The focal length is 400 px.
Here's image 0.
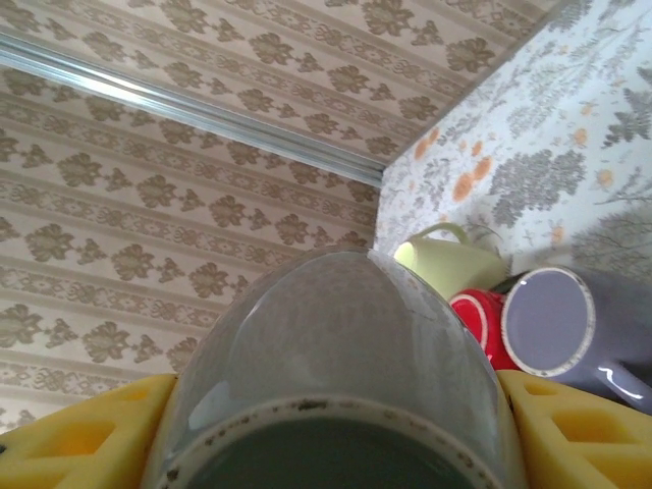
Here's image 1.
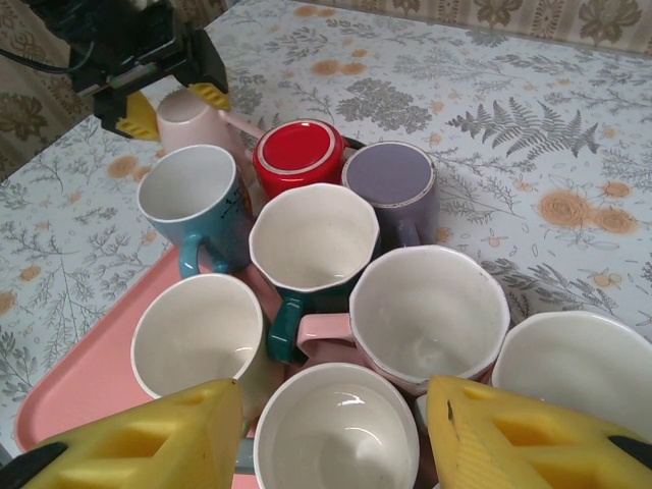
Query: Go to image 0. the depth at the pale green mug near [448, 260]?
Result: about 40.1 centimeters
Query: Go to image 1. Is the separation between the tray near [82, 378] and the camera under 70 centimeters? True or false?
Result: true
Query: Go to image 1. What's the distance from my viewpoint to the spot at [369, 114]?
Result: about 49.1 centimeters
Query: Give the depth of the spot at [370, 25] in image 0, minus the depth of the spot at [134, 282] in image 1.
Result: 16.7 centimeters
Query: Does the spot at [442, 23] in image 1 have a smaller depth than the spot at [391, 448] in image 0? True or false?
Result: false
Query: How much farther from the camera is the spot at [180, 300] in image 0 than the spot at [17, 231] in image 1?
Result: 25.4 centimeters
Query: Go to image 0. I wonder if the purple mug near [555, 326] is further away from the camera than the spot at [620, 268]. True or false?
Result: false
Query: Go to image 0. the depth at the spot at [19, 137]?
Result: about 69.2 centimeters
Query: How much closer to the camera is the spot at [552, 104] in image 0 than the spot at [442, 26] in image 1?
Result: 15.8 centimeters
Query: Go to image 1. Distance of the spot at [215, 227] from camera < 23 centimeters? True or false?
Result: false
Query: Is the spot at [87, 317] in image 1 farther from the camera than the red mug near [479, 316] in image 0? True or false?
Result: true
